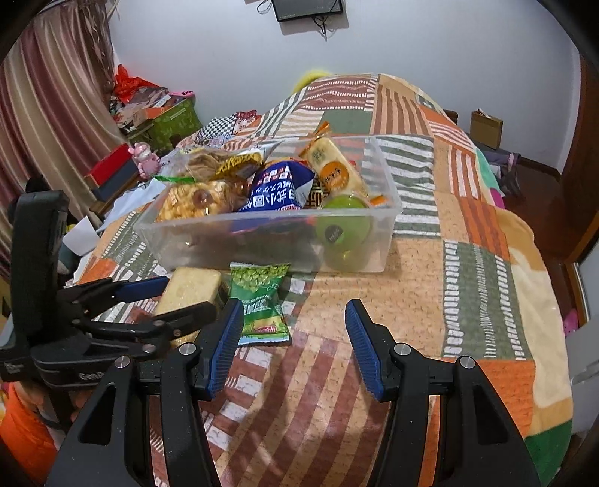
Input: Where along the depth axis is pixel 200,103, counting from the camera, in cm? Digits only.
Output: 149.2
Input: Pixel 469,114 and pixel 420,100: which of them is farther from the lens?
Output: pixel 469,114
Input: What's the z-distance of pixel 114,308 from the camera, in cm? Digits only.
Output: 23.8
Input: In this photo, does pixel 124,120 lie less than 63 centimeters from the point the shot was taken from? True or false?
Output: false
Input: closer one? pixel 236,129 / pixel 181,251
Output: pixel 181,251
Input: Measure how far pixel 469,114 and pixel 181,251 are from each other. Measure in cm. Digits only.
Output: 179.6
